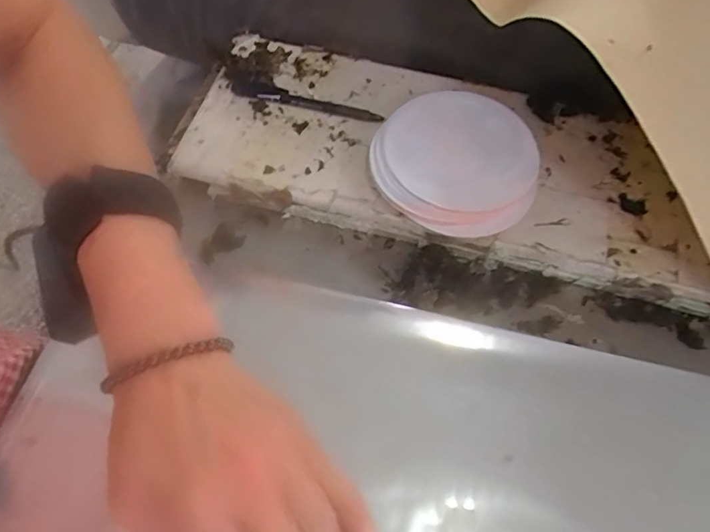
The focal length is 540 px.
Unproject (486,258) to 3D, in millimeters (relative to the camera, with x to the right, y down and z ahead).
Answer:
(102, -6, 416)

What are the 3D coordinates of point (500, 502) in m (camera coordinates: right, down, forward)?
(0.090, 0.147, 0.332)

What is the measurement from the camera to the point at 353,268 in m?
0.413

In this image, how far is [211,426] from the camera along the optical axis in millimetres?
225

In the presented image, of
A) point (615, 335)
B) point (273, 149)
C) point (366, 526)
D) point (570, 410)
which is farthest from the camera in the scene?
point (273, 149)

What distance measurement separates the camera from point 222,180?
432 mm

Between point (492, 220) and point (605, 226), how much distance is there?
9.5cm

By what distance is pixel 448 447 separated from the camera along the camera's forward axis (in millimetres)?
346

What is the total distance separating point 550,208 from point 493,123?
0.269 feet

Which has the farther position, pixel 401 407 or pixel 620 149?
pixel 620 149

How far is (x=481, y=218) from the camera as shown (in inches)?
15.71

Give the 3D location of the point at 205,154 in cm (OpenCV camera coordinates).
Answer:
(-12.4, -9.2, 44.2)

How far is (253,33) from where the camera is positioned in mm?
522

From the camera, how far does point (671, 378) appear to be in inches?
14.24

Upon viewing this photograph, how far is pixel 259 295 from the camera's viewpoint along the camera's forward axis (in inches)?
14.82

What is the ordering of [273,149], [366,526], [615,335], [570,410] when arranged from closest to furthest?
[366,526], [570,410], [615,335], [273,149]

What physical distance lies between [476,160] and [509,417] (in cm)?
19.4

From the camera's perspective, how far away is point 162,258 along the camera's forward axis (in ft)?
0.871

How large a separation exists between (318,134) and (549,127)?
200 mm

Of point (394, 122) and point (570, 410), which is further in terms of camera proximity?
point (394, 122)

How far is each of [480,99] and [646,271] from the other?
189 mm

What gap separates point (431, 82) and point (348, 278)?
20.8cm

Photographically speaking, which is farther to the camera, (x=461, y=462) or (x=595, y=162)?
(x=595, y=162)
